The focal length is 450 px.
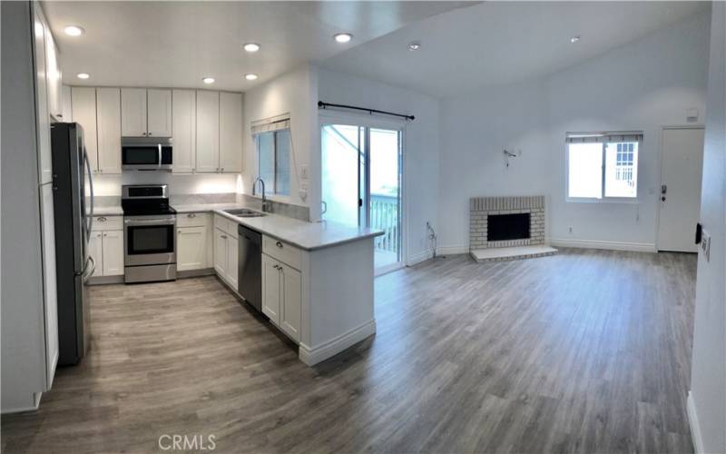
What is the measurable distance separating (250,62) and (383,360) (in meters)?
3.05

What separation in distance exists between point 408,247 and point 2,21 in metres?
5.06

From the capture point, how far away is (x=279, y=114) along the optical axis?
4.98 meters

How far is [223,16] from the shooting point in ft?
10.3

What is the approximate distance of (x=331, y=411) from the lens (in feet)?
8.41

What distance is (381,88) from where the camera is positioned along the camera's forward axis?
230 inches

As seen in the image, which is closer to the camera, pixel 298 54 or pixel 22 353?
pixel 22 353

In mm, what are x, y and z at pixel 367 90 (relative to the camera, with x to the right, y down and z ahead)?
(62, -1707, 5602)

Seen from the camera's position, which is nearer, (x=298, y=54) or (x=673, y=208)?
(x=298, y=54)

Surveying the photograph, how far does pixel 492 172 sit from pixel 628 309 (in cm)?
365

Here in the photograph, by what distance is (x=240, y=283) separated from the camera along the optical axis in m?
4.60

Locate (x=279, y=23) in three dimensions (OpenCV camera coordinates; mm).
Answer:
(-610, -1480, 3256)

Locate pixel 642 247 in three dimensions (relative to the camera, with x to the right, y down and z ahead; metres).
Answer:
(4.68, 0.34, 7.52)

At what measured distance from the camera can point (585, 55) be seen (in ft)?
23.7

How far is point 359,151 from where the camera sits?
18.5 feet

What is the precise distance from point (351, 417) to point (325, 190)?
3.13 metres

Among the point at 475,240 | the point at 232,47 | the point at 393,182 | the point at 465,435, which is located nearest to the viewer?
the point at 465,435

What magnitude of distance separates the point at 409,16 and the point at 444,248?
4757mm

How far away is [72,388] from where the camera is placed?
2.85 metres

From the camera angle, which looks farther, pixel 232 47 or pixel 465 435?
pixel 232 47

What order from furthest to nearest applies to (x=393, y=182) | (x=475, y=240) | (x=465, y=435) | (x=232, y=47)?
1. (x=475, y=240)
2. (x=393, y=182)
3. (x=232, y=47)
4. (x=465, y=435)

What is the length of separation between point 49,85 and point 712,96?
13.3ft

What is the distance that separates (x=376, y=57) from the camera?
15.8 feet
